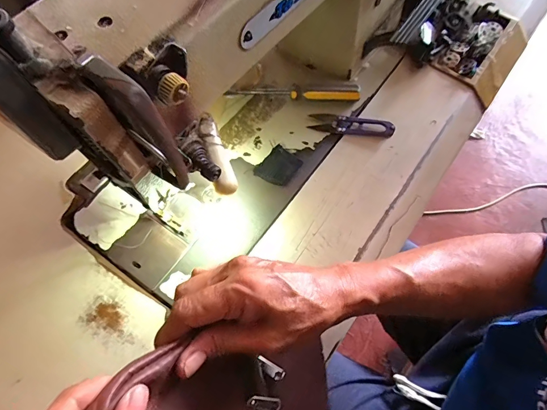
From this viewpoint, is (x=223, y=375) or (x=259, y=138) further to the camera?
(x=259, y=138)

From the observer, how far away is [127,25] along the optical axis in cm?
19.9

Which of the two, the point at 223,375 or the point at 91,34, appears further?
the point at 223,375

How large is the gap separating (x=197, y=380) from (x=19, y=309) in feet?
0.75

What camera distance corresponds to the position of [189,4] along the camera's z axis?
204 mm

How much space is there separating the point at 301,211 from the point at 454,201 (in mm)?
1000

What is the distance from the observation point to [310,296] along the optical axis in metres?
0.24

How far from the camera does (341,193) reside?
1.295 feet

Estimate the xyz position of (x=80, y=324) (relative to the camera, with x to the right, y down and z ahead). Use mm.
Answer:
(-178, 111, 353)

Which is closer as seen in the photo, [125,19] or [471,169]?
[125,19]

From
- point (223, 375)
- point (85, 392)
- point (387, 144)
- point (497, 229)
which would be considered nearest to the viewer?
point (85, 392)

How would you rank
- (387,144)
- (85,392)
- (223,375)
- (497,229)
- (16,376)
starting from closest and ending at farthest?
(85,392) < (223,375) < (16,376) < (387,144) < (497,229)

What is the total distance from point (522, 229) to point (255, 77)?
114.7 centimetres

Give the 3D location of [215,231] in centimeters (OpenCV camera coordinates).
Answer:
(-5.9, 2.7, 38.0)

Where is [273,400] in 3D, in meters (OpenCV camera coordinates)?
(0.001, 0.154, 0.281)

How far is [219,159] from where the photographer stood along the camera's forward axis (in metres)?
0.29

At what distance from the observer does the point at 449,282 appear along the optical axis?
0.29 m

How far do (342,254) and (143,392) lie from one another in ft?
0.74

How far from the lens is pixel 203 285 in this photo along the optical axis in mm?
252

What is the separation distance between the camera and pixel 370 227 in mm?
376

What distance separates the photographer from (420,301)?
28.8 cm

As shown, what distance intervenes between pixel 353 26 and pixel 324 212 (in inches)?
8.18

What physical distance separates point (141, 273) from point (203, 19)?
252mm
